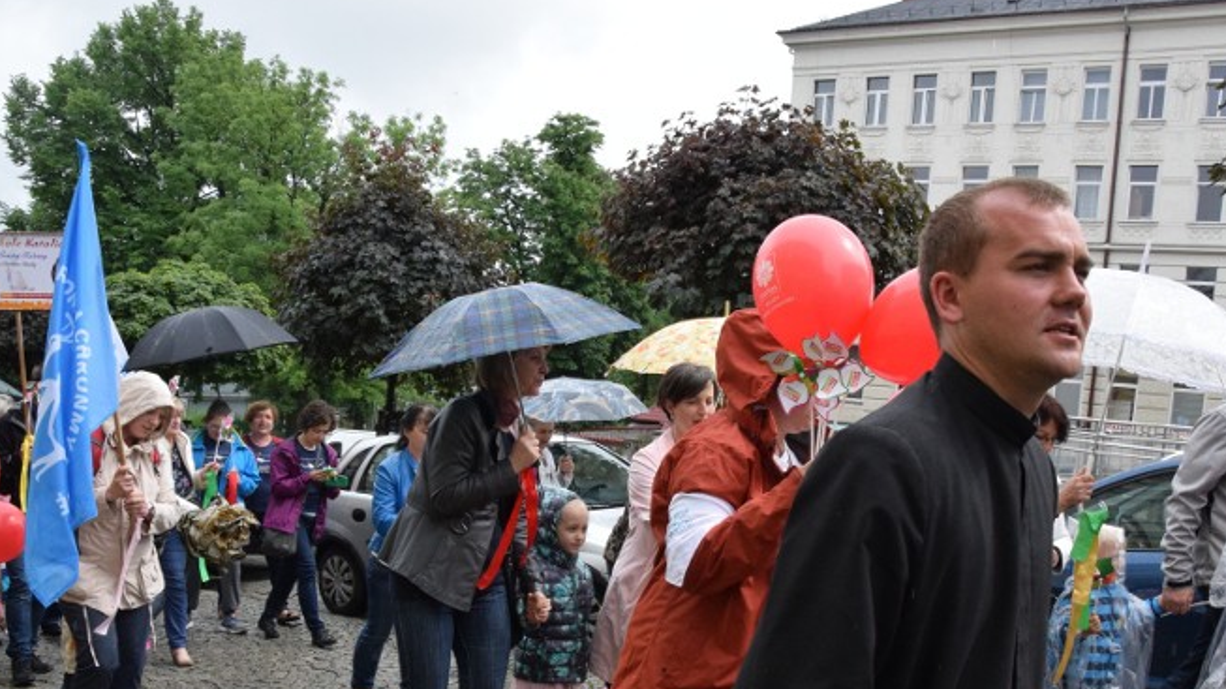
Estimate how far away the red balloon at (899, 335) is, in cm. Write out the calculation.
Opposite edges: (905, 272), (905, 386)
Real size ≈ 32.2 cm
Size in the image = 386 - 272 = 114 px
Focal length ≈ 1130 px
Depth = focal length · real size / size in the image = 1130 · 32.2 / 114 = 319.2 cm
